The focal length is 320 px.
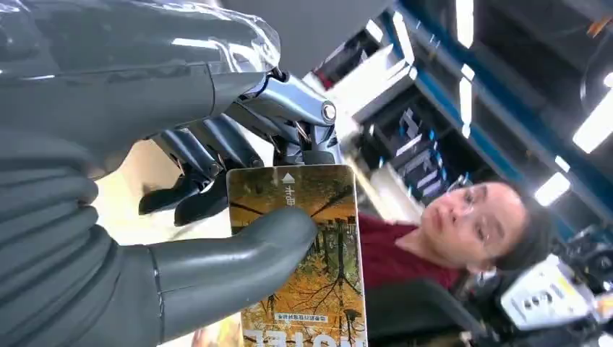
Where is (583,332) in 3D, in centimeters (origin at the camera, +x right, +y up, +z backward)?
(136.1, -77.2, -152.6)

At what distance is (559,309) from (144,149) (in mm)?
1948

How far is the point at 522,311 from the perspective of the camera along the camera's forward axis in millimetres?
1576

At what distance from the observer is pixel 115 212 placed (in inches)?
15.71

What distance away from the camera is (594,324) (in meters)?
1.52

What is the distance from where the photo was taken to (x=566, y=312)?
4.955ft

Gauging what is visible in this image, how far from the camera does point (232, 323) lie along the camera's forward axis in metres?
0.43

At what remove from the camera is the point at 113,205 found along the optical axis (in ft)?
1.32

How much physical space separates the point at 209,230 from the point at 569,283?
184.1 cm

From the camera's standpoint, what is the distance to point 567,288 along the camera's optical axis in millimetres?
1539

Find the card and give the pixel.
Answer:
[315, 248]

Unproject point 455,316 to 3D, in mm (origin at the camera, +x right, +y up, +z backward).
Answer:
(320, -301, -662)

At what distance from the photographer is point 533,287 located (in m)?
1.59
